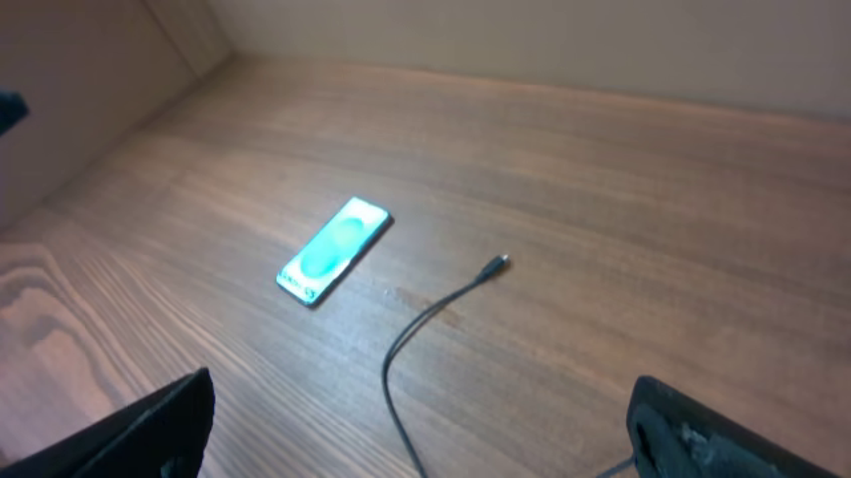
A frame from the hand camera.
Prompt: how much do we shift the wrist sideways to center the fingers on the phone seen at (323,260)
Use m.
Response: 0.115 meters to the left

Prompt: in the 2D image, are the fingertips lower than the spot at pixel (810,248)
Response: Yes

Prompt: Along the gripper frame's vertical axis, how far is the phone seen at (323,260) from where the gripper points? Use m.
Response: 0.159 meters down

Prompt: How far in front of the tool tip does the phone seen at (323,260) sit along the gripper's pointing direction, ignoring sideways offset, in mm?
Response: Around 369 millimeters

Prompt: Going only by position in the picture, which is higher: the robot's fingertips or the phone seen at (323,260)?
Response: The phone seen at (323,260)

